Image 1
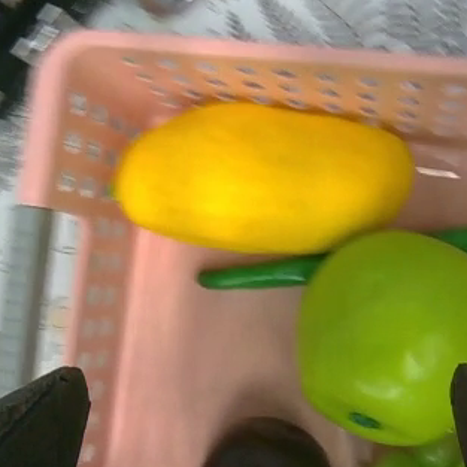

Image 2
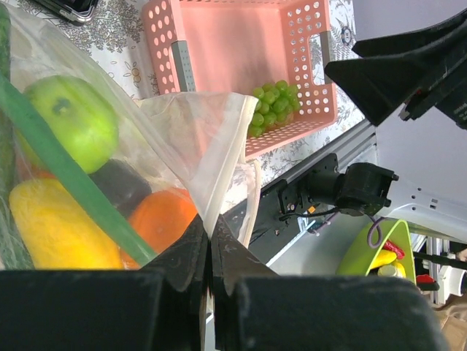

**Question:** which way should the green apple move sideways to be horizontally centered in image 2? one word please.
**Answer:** right

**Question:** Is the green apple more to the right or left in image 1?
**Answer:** right

